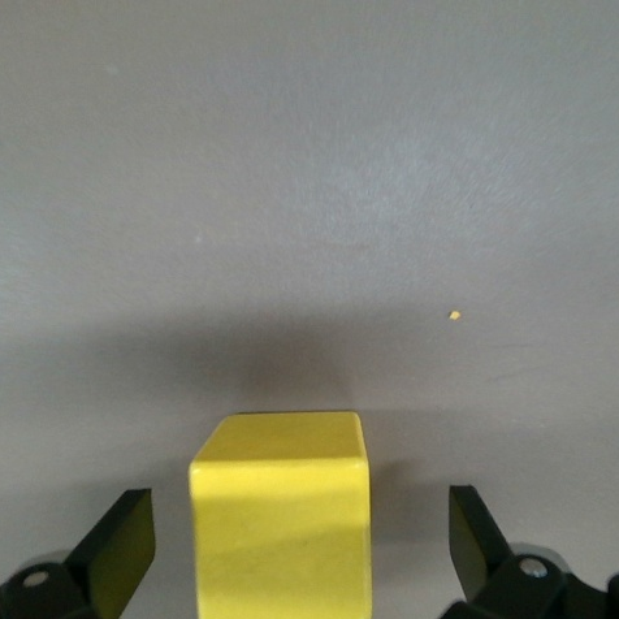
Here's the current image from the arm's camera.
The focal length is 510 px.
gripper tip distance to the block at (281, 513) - 1.2 inches
